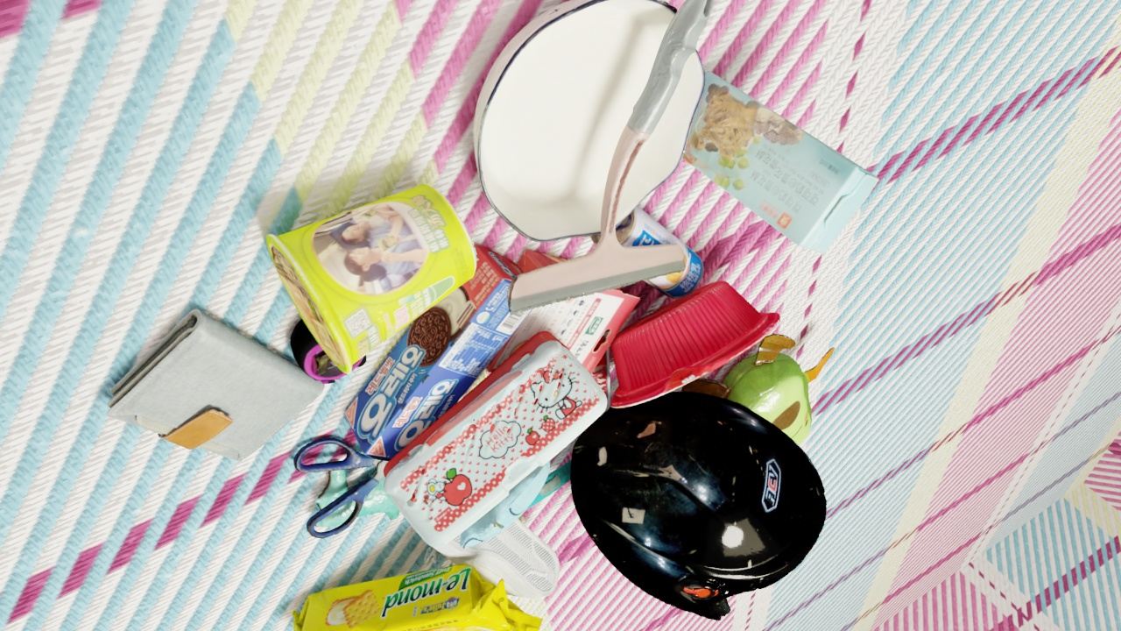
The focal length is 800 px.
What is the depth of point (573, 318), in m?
0.75
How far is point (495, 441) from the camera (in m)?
0.66
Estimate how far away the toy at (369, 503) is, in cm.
79.4
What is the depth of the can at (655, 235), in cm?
76.9
